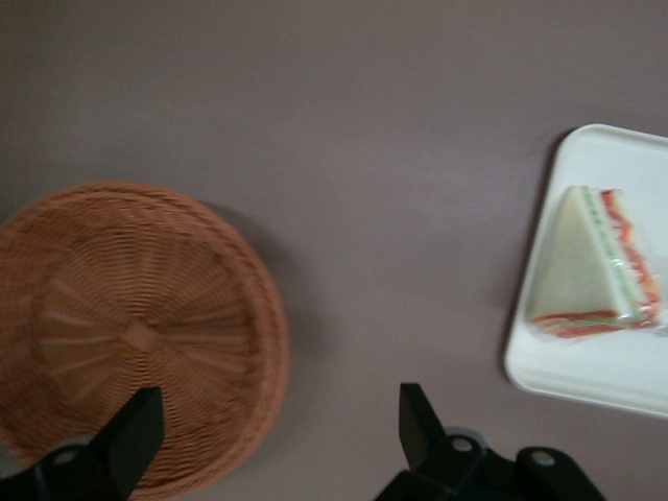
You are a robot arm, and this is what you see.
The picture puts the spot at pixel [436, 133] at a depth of 0.394 metres.
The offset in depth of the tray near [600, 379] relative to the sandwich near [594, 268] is 0.060 metres.
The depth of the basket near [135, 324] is 0.403 metres.
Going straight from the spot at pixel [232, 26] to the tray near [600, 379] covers 0.507 metres.
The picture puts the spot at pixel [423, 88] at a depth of 0.390 metres.
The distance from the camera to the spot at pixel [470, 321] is 0.409 metres.
